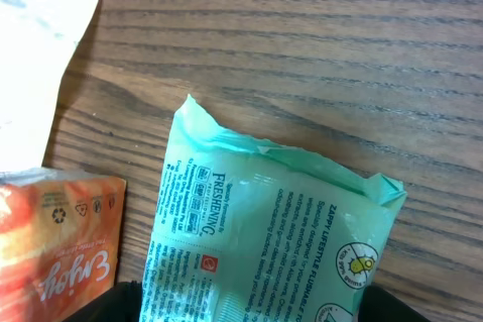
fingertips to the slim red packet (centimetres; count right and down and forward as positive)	-6, -2, 0
